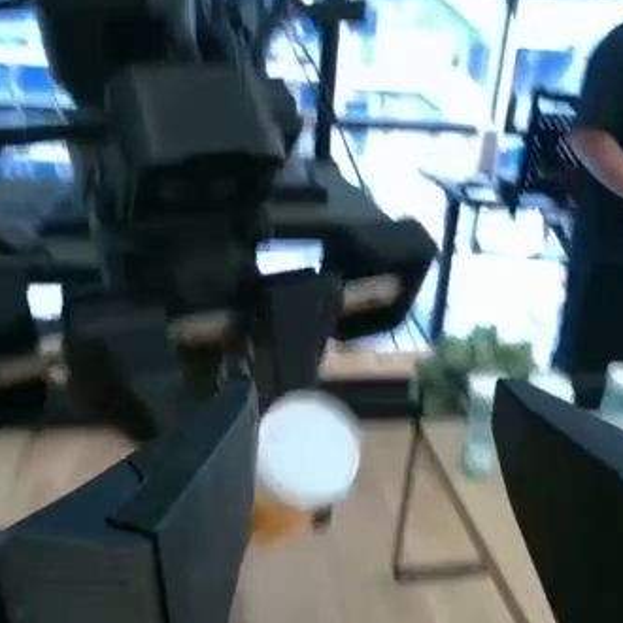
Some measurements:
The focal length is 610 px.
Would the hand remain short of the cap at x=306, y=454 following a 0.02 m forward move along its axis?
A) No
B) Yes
B

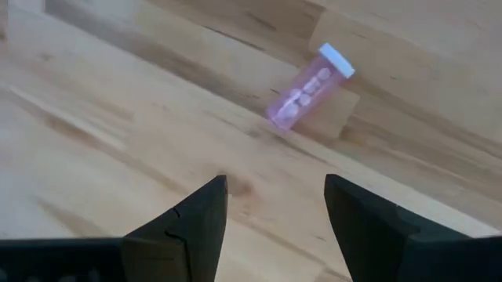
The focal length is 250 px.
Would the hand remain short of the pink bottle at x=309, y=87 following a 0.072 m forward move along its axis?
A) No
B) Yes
B

